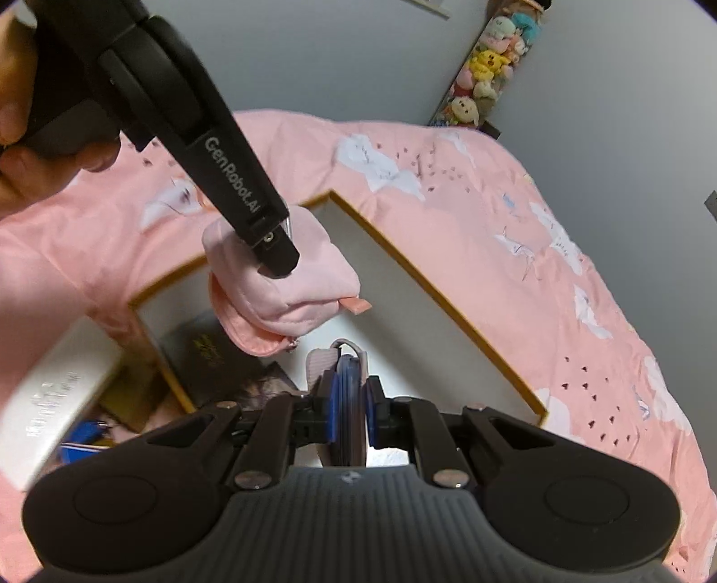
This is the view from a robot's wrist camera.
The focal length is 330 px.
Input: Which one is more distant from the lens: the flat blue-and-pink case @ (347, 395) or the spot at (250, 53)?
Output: spot at (250, 53)
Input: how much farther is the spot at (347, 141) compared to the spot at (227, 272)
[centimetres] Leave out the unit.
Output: 39.9
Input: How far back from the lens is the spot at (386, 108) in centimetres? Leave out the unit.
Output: 152.5
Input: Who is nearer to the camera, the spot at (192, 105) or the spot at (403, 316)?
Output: spot at (192, 105)
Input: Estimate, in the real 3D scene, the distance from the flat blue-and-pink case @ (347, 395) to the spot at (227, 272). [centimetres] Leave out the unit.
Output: 7.6
